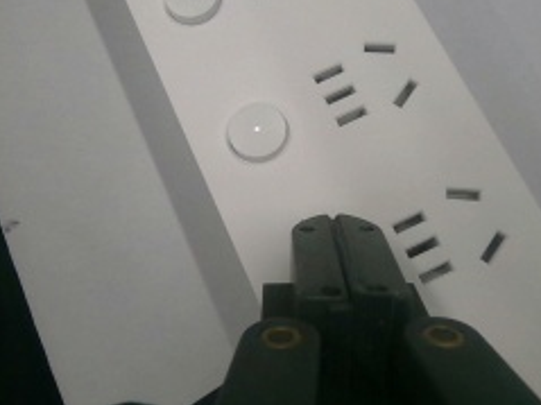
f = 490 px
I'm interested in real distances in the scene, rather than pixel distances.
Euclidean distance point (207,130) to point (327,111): 1.2 inches
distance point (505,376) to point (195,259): 4.0 inches
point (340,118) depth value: 4.7 inches
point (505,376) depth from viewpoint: 2.3 inches
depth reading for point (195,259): 5.8 inches
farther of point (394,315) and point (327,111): point (327,111)
